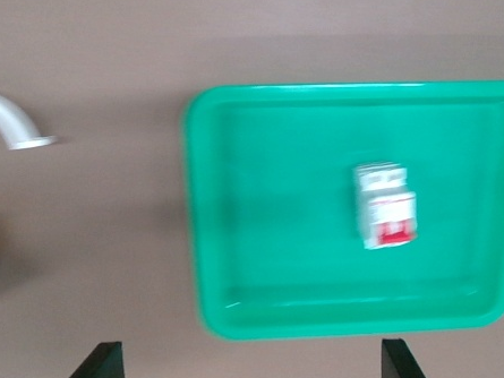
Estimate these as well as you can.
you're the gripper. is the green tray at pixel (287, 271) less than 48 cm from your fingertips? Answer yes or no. Yes
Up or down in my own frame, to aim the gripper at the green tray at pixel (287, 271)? Down
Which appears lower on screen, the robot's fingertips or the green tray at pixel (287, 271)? The robot's fingertips
